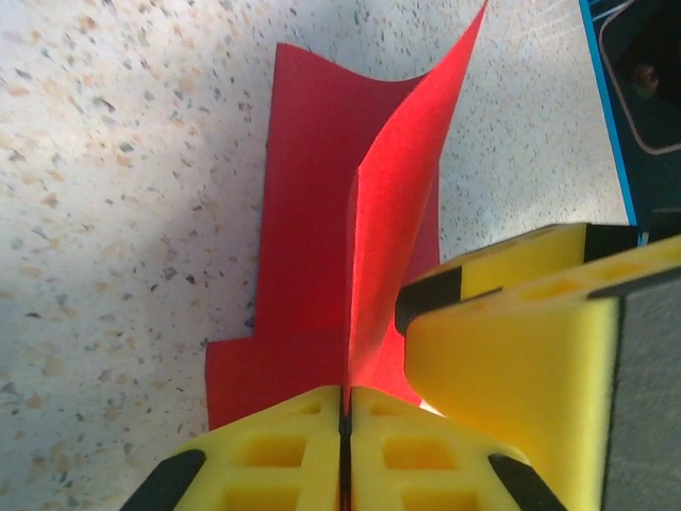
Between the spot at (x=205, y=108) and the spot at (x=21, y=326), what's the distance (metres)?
0.069 metres.
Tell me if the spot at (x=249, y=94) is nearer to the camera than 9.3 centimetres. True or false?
False.
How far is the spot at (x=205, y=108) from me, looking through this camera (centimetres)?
11.5 centimetres.
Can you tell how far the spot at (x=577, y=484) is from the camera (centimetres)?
6.4 centimetres.
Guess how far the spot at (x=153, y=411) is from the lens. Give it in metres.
0.096 metres.
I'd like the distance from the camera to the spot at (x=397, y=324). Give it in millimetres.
130 millimetres.
